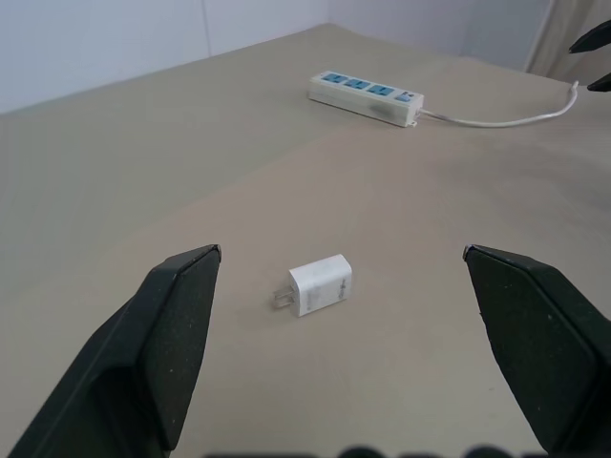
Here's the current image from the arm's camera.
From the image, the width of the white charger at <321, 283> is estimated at 36 millimeters.
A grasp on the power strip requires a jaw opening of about 53 millimeters.
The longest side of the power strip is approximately 179 millimeters.
